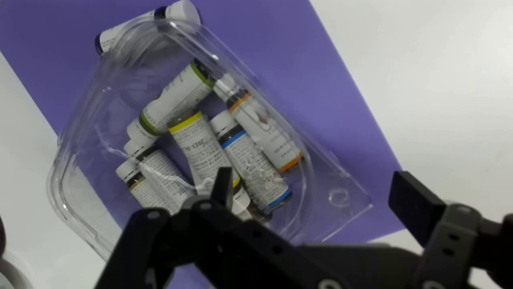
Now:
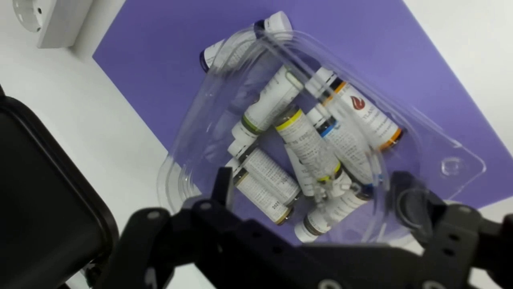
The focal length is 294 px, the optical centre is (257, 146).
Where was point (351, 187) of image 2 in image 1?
[249, 206]
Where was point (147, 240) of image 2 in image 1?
on the gripper
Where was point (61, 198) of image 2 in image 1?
out of view
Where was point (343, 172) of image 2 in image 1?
[241, 189]
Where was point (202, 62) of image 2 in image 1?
[97, 45]
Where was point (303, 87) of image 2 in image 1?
[211, 90]
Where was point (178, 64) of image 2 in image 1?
[80, 43]
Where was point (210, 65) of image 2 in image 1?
[106, 48]
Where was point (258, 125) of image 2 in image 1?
[156, 125]
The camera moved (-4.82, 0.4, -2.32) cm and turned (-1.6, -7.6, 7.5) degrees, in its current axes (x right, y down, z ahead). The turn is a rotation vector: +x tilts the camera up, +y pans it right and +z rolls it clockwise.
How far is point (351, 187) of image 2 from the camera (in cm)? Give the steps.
In image 1: (249, 206)
Lens distortion: small
With the camera's turn undone = (249, 206) rotated by (1.6, 7.6, -7.5) degrees = (295, 196)
Parallax in x = 295 - 351 = -56 px
Pixels from centre = 295 - 257 = 38 px
Depth = (focal length * move right - pixels from centre * move ahead) / parallax = (294 * (-4.82) - 38 * (-2.32)) / (-56) = (-1417.08 - (-88.16)) / (-56) = -1328.92 / (-56) = 23.7 cm
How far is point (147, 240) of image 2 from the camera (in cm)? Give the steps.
In image 1: it moves with the camera, so can't triangulate
Depth: about 9.4 cm
